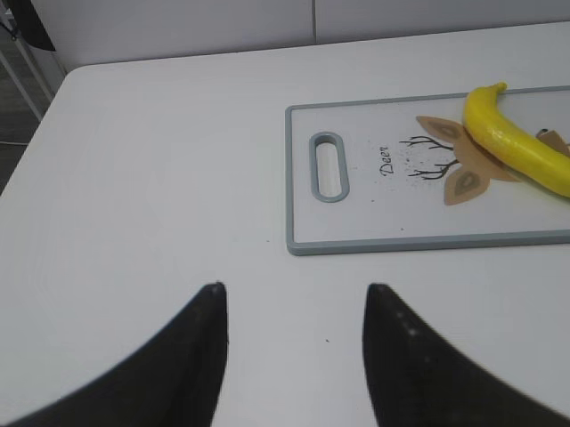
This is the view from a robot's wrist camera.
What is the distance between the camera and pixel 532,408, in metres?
0.066

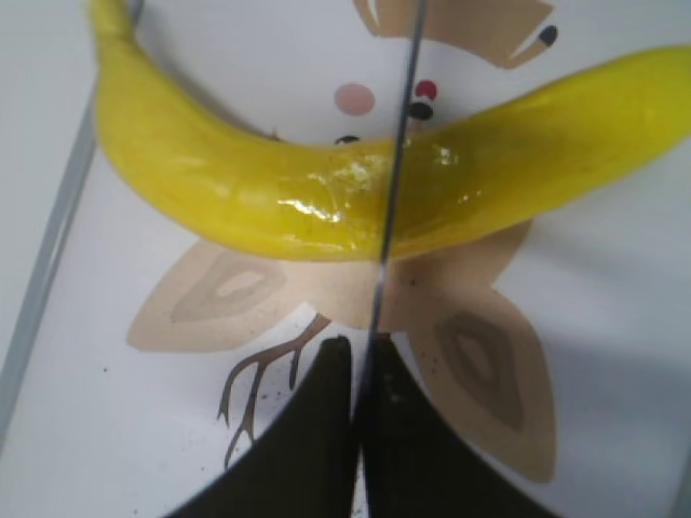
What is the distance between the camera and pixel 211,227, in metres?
0.149

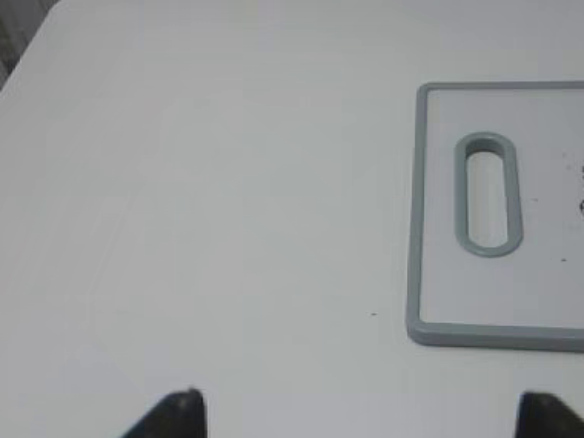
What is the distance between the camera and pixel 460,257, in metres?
0.441

